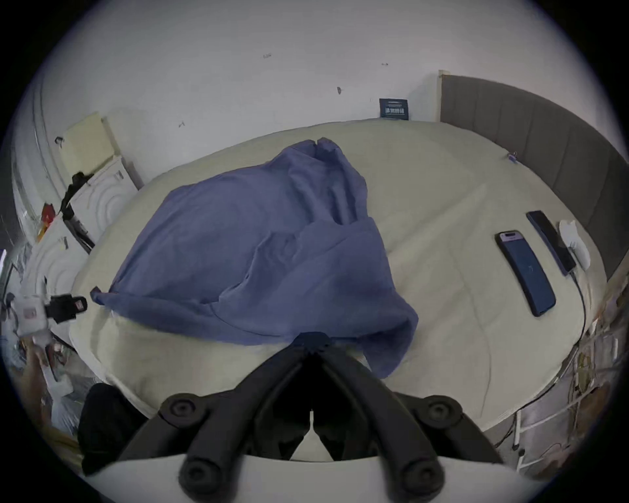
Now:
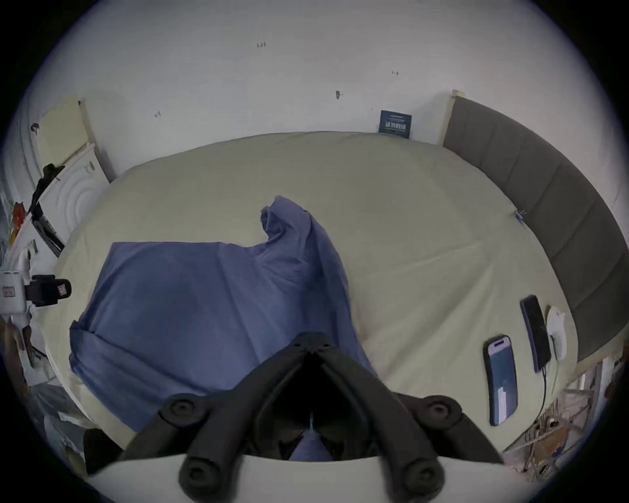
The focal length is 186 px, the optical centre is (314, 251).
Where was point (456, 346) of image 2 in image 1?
[465, 231]
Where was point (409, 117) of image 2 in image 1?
[405, 101]
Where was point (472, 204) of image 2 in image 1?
[464, 151]
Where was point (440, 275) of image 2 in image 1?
[437, 187]
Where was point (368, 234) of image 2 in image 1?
[372, 169]
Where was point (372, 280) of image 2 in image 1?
[378, 191]
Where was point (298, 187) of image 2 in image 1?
hidden
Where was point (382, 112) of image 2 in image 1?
[381, 100]
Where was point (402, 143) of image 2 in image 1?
[402, 122]
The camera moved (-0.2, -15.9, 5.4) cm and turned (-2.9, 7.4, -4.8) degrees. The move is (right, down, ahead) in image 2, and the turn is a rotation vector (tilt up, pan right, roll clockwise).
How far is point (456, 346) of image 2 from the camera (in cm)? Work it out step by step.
Same point in image 1: (465, 231)
Lens distortion: too large to triangulate
Estimated depth ~ 19.3 cm
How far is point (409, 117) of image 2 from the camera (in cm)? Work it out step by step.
Same point in image 1: (405, 101)
Lens distortion: too large to triangulate
Estimated depth ~ 72.2 cm
